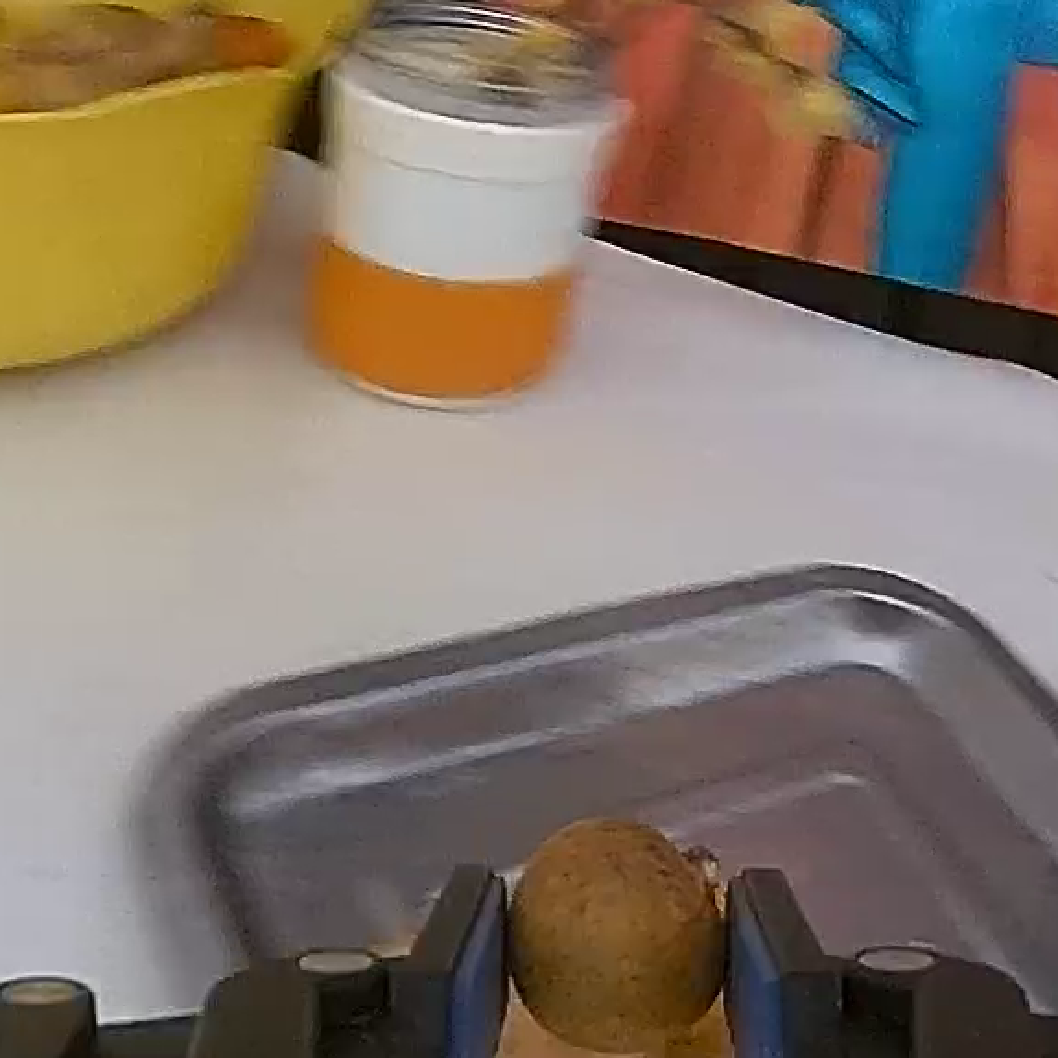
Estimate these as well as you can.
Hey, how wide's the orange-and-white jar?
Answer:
75 mm
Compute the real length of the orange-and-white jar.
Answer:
115 mm
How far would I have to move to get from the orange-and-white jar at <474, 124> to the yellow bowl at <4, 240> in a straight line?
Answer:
125 mm
